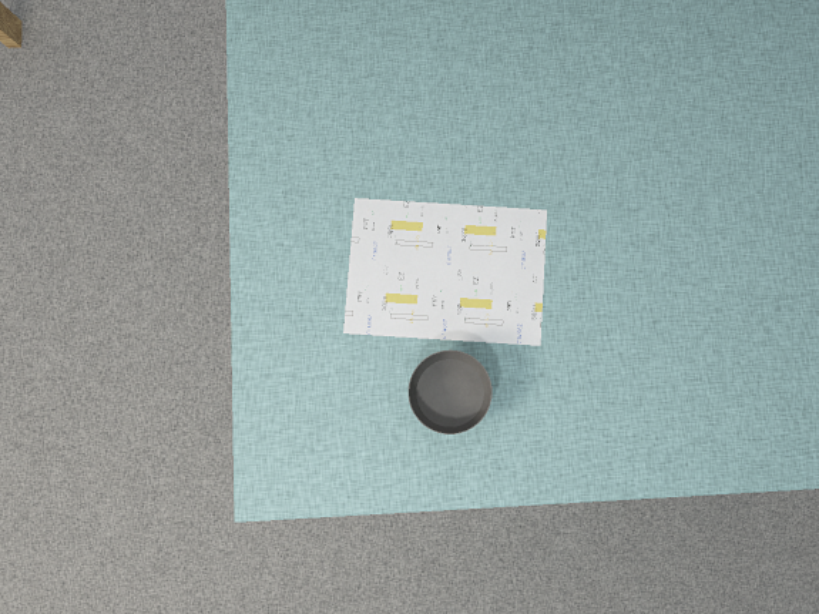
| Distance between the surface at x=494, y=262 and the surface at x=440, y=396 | 0.219 m |
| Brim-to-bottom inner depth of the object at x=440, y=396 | 0.046 m |
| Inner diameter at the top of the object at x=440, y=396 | 0.116 m |
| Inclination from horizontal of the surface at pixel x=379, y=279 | 0° |
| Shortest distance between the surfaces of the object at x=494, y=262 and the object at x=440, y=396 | 0.029 m |
